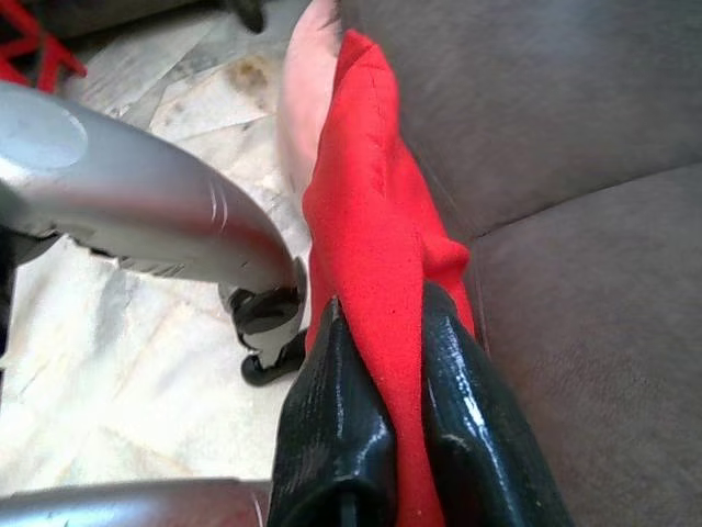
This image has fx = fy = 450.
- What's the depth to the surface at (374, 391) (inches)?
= 2.4
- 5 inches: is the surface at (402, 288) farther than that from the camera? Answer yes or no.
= no
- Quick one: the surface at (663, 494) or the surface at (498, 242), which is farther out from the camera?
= surface at (498, 242)
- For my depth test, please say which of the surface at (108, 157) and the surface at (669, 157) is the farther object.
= surface at (669, 157)
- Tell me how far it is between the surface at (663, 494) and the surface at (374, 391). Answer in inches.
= 13.0
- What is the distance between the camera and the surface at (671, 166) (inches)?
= 16.5
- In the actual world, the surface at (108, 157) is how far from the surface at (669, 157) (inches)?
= 18.7
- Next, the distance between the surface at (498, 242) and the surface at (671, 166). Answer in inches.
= 6.7
